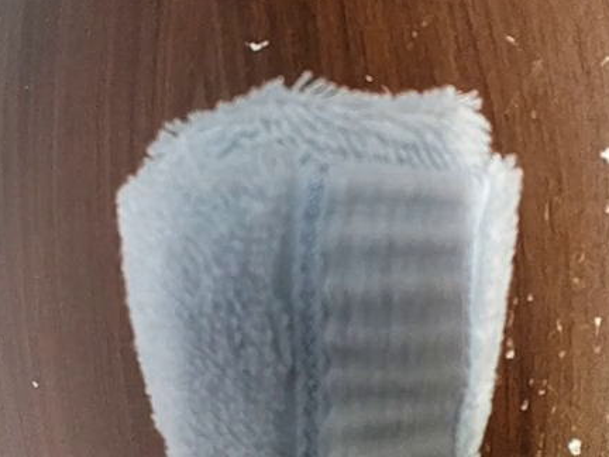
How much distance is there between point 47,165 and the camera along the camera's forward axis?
0.204 m

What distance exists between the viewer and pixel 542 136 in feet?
0.320

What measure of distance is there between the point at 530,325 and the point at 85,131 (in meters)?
0.182

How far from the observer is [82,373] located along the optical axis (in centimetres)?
18.9

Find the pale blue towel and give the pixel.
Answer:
(310, 349)

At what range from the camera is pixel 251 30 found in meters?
0.140

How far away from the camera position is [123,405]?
0.174 m

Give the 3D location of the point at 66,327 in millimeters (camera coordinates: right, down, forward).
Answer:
(-108, 45, 195)

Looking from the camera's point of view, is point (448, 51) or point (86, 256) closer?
point (448, 51)

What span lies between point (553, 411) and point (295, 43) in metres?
0.120

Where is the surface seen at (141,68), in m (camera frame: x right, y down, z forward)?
(-0.062, -0.061, 0.167)

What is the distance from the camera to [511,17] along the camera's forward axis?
0.329 feet

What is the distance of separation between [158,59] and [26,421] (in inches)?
8.35

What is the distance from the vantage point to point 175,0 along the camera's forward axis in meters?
0.159

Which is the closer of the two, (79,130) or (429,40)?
(429,40)

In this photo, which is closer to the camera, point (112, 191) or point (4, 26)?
point (112, 191)

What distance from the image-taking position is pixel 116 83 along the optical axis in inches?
6.92

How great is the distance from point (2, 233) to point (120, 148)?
0.122 metres
